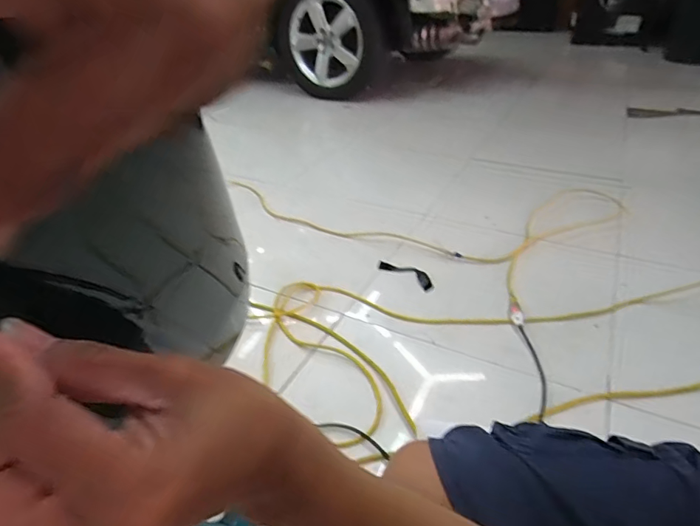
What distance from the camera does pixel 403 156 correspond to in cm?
215.7

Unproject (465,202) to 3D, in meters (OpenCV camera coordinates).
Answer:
(0.496, -0.258, 1.953)

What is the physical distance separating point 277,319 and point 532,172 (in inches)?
55.85

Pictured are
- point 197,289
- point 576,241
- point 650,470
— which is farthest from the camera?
point 576,241

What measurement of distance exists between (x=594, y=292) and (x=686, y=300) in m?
0.20

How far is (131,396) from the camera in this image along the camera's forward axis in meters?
0.15

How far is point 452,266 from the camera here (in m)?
1.32

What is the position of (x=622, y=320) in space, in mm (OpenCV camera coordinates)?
(653, 137, 1091)

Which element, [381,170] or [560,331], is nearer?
[560,331]

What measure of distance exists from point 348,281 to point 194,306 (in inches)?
28.72

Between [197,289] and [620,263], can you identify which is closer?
[197,289]

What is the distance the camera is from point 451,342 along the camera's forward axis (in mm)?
1063

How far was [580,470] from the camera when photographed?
17.73 inches

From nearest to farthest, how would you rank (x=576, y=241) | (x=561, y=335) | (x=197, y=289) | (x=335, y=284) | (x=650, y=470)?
1. (x=650, y=470)
2. (x=197, y=289)
3. (x=561, y=335)
4. (x=335, y=284)
5. (x=576, y=241)

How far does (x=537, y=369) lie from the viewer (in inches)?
38.07

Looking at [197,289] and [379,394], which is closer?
[197,289]

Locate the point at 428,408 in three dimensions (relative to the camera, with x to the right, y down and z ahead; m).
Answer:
(0.153, 0.283, 0.886)

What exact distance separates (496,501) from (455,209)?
123.8 cm

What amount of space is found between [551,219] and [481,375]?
896 mm

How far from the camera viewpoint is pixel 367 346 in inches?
40.99

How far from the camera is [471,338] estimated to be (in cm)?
106.9

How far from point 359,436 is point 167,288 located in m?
0.48

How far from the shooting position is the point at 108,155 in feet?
0.30
